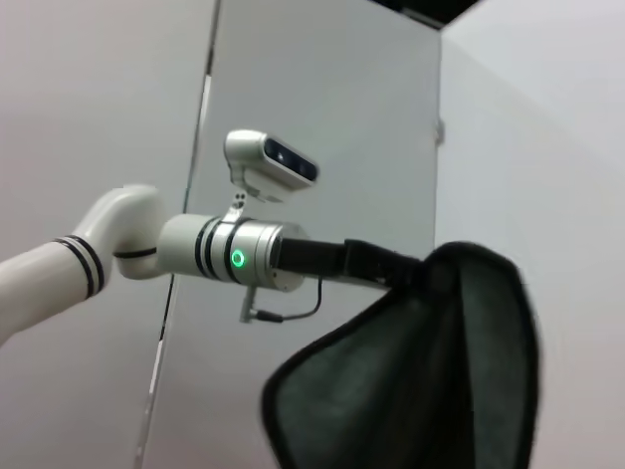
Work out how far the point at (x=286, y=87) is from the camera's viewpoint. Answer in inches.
About 35.2 inches.
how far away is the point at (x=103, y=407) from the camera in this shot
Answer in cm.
About 69.2 centimeters.
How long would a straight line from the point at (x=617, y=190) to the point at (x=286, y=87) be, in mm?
About 469 millimeters.
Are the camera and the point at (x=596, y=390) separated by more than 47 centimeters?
Yes.
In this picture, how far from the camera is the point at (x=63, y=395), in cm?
About 68.1 centimeters.
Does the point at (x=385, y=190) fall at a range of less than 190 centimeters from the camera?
Yes.
